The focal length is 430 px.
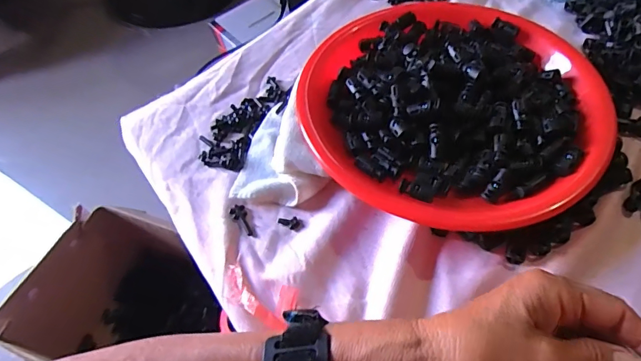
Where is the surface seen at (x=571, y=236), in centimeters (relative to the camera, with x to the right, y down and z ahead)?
(19.0, 4.3, 31.0)

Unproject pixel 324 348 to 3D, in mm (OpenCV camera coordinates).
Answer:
(3, 90, 239)

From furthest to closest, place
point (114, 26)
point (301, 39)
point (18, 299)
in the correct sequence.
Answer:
point (114, 26) → point (18, 299) → point (301, 39)

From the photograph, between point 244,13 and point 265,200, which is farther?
point 244,13

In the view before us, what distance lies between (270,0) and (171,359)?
63.5 centimetres

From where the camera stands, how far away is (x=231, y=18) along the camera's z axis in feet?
2.392

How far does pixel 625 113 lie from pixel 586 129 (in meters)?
0.059

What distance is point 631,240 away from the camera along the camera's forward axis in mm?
302

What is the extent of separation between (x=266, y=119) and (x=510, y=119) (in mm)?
211

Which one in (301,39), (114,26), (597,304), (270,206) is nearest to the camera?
(597,304)

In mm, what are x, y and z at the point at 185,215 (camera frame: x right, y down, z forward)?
(-110, 28, 375)

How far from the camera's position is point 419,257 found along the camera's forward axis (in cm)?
32.1

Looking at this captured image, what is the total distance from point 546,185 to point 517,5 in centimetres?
24.3

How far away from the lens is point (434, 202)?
0.323 meters

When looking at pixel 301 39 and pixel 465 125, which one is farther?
pixel 301 39

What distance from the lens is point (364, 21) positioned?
0.417m

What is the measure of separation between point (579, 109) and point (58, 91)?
4.450 ft

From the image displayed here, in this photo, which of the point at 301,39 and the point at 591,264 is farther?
the point at 301,39

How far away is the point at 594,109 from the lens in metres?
0.339

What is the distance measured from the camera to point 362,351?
0.231 metres

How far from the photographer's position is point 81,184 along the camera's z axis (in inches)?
62.00

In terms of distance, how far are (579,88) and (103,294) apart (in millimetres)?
816

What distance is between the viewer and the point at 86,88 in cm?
132.8
